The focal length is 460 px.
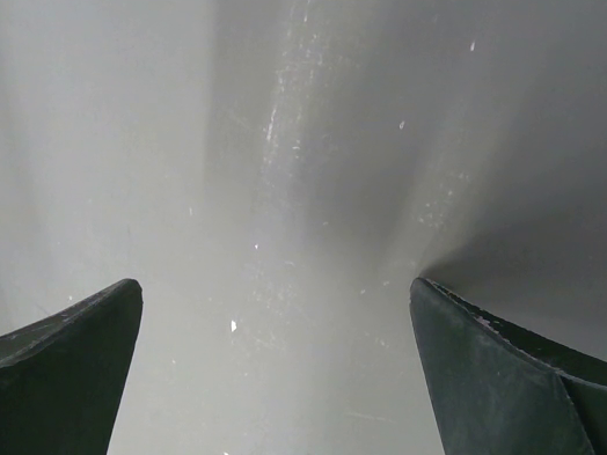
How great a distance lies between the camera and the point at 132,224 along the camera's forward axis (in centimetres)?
22.9

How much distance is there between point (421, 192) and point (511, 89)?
0.04 m

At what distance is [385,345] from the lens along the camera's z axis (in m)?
0.17

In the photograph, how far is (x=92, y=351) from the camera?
10.8cm

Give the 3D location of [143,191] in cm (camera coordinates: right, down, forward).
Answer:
(-7.7, -1.7, 21.3)

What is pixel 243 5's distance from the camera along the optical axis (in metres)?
0.14

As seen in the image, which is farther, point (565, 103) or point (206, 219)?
point (206, 219)

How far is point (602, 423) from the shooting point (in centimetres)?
6.3

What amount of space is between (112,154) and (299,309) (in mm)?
117

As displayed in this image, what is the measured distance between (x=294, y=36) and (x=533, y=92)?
0.07 m

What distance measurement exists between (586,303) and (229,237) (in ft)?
0.42

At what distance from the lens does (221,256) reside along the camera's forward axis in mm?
200

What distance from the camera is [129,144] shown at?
0.20m

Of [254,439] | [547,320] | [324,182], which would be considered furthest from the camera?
[254,439]

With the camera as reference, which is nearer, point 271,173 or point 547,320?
point 547,320

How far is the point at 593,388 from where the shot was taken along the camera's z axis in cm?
6.7

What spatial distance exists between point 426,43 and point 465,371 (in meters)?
0.08

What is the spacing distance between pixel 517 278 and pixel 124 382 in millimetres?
118

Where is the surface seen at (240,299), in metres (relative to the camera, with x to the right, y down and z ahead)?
(-0.029, 0.032, 0.205)

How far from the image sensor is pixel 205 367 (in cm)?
24.5

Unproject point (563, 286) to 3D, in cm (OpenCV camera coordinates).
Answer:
(7.1, 1.6, 12.6)

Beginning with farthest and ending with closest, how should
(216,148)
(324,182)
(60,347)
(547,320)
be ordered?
(216,148) → (324,182) → (547,320) → (60,347)

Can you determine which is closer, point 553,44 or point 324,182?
point 553,44
